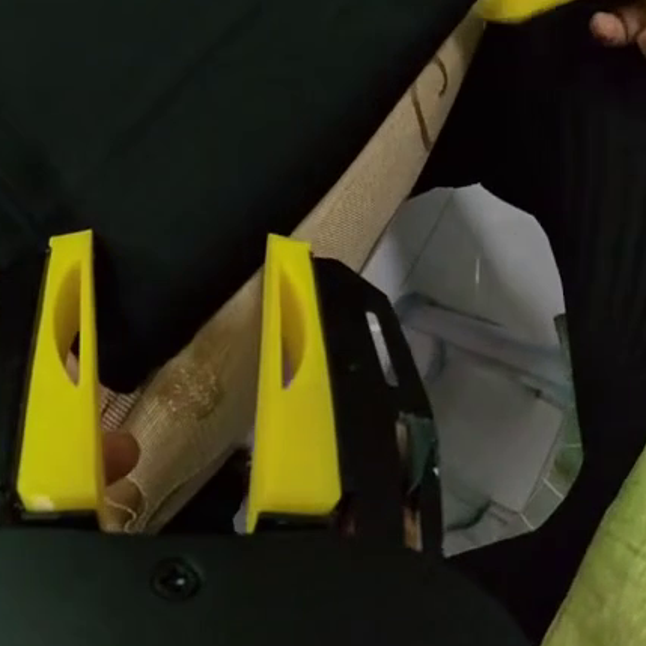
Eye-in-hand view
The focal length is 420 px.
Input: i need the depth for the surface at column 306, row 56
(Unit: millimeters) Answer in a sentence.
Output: The range from the camera to the surface at column 306, row 56 is 182 millimeters.
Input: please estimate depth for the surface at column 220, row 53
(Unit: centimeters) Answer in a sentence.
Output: From where the picture was taken, the surface at column 220, row 53 is about 16.9 centimeters away.
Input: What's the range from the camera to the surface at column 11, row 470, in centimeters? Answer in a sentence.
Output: The range from the camera to the surface at column 11, row 470 is 5.7 centimeters.
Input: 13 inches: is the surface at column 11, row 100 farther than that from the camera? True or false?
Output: false
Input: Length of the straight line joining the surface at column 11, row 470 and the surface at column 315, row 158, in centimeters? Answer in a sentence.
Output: The real-world distance between the surface at column 11, row 470 and the surface at column 315, row 158 is approximately 17.4 centimeters.
